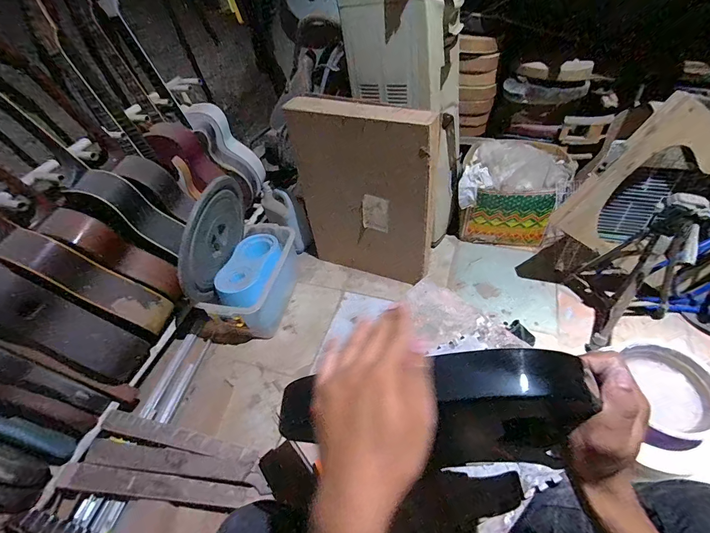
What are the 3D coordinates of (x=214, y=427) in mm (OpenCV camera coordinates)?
(-440, 503, 1097)

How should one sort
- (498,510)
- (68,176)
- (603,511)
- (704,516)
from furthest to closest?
(68,176) > (498,510) > (704,516) > (603,511)

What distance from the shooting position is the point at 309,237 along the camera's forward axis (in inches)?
58.98

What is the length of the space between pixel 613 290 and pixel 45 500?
184.9cm

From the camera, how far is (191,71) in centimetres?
157.7

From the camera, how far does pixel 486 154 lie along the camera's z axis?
1468mm

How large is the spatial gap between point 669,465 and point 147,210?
1742 mm

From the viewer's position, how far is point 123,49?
1.24 metres

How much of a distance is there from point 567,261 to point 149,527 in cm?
157.4

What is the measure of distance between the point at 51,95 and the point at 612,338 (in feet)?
6.36

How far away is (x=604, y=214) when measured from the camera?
3.676 feet

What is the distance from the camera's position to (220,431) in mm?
1087

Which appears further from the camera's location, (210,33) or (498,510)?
(210,33)

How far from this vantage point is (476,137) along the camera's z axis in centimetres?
155.1

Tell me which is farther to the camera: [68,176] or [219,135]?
[219,135]

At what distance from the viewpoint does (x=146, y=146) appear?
124.9 centimetres

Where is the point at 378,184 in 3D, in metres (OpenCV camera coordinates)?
(0.077, -0.271, 1.157)

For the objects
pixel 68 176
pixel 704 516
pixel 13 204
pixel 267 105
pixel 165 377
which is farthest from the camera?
pixel 267 105

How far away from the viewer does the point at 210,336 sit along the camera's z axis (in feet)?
4.51

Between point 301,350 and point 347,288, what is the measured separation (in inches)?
12.67

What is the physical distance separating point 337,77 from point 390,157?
2.998ft

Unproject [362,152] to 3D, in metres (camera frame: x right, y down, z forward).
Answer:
(0.023, -0.361, 1.106)

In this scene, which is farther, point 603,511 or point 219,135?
point 219,135
